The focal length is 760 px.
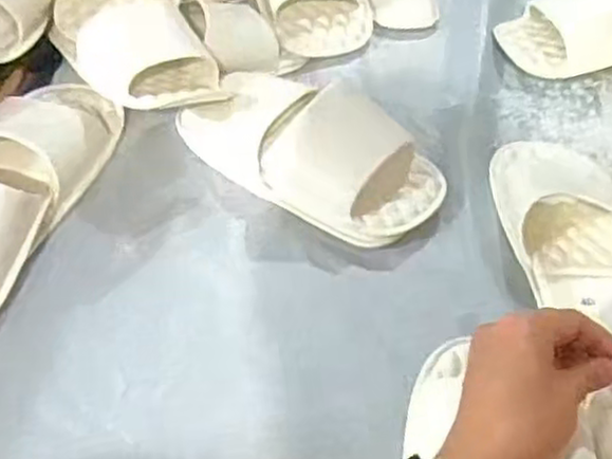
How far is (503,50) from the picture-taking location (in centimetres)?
75.4

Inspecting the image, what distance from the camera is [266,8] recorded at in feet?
2.446

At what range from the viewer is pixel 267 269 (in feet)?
1.881

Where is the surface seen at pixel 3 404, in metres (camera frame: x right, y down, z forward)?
(-0.188, 0.109, 0.479)

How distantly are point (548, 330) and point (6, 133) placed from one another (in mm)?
414

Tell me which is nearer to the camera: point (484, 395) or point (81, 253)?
point (484, 395)

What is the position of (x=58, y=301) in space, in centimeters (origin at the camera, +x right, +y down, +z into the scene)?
(-17.4, 5.1, 54.0)

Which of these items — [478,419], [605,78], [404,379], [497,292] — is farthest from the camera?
[605,78]

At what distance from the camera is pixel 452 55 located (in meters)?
0.742

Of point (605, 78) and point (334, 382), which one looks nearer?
point (334, 382)

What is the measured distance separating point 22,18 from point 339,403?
406 mm

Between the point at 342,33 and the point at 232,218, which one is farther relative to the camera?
the point at 342,33

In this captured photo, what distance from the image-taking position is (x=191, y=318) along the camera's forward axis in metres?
0.545

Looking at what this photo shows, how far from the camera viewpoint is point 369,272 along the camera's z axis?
56.6 cm

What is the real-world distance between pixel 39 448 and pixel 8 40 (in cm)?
33.4

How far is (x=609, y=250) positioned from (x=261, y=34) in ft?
1.198

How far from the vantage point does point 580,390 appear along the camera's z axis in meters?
0.412

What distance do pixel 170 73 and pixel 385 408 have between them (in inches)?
13.01

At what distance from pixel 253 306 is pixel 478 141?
25.8cm

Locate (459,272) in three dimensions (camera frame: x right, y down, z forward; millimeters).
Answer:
(114, 32, 562)

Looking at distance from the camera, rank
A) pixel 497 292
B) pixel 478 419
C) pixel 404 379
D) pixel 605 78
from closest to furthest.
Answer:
pixel 478 419 < pixel 404 379 < pixel 497 292 < pixel 605 78

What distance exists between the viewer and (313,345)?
20.68 inches

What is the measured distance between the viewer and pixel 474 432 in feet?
1.259
